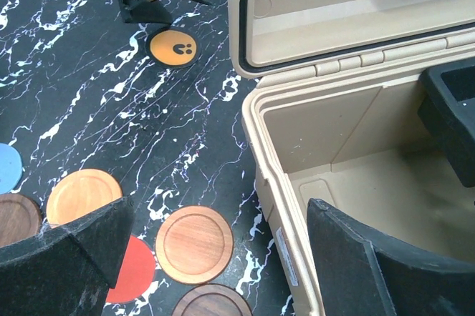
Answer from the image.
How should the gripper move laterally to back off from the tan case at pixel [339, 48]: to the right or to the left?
left

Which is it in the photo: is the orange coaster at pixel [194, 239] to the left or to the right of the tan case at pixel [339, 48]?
left

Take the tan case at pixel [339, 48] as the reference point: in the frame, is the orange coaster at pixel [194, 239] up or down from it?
down

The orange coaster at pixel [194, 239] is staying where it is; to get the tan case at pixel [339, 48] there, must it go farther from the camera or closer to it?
farther

